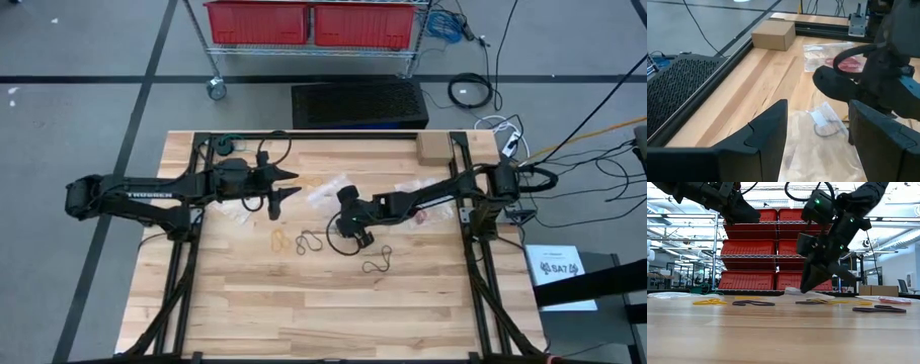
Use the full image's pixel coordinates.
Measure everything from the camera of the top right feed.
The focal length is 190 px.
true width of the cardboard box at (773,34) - 5.3 inches.
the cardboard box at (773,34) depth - 22.4 inches.
